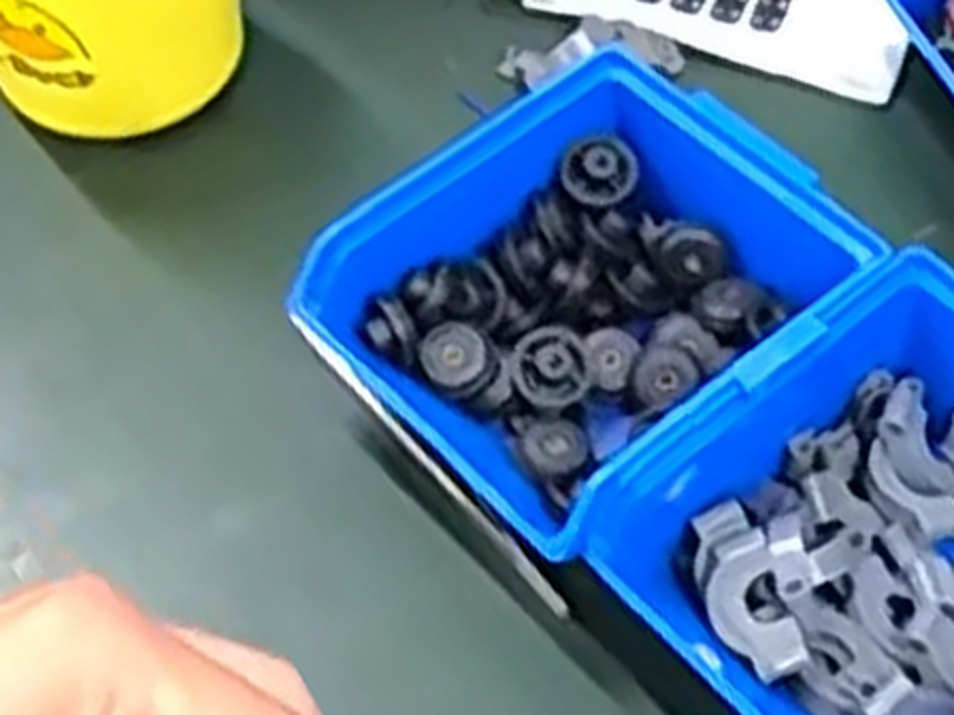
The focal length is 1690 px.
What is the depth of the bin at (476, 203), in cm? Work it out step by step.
Edge pixels: (403, 445), (737, 115)
Real size ≈ 14.3 cm
Size in pixels = √((737 − 403)² + (445 − 115)²) = 470 px
Depth = focal length × real size ÷ size in pixels = 1690 × 14.3 ÷ 470 = 51.4 cm
